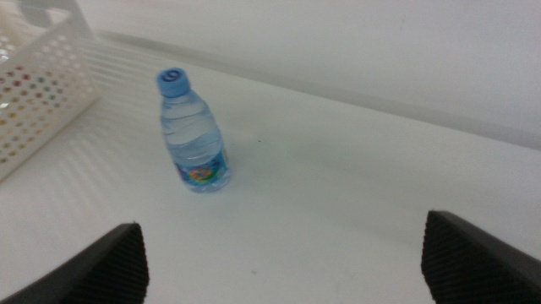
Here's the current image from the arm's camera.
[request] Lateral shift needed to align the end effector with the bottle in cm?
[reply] left: 9.5 centimetres
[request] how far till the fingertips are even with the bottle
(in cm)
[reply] 31.3 centimetres
